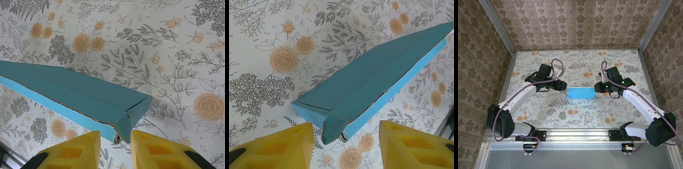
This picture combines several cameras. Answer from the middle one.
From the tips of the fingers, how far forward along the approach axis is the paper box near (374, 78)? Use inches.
2.6 in

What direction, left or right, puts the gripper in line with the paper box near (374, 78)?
right

